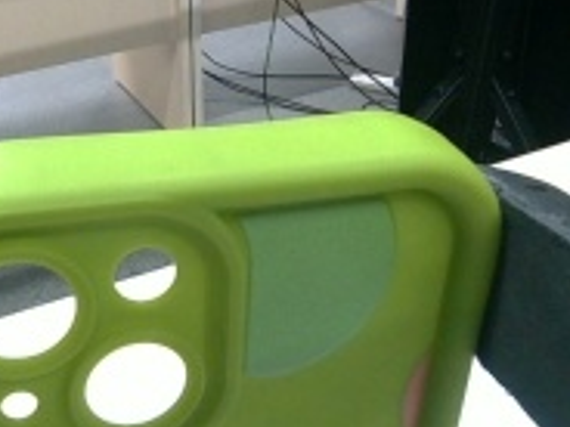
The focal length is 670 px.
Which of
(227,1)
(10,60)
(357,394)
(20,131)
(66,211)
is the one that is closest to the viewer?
(66,211)

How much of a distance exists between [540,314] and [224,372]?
0.129 ft

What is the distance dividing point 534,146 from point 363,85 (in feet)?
2.244

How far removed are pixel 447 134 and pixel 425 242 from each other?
1573mm

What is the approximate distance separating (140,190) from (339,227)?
0.084 ft

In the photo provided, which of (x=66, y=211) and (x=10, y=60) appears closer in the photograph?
(x=66, y=211)

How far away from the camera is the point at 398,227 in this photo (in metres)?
0.090

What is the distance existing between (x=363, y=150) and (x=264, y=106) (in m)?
1.963

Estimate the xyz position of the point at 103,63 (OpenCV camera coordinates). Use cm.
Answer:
(-65.4, -54.5, 234.3)

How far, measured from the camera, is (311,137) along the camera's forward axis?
8.8cm

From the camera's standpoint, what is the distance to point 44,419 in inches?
3.31

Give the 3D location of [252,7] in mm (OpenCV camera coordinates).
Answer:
(-83, -528, 1709)

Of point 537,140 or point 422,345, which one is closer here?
point 422,345

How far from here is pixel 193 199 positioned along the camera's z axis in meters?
0.077

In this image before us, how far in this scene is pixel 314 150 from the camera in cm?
8.5

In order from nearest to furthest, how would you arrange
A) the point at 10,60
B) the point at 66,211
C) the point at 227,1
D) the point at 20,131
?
the point at 66,211 → the point at 10,60 → the point at 227,1 → the point at 20,131

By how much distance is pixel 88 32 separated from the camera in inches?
60.96

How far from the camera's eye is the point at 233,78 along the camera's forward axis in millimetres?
2151

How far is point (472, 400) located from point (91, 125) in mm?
1785

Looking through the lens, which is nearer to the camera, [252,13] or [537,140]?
[537,140]

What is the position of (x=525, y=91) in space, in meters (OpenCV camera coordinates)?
(0.497, -0.265, 1.547)

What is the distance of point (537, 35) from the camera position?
4.832 feet

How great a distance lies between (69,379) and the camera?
8.3 cm
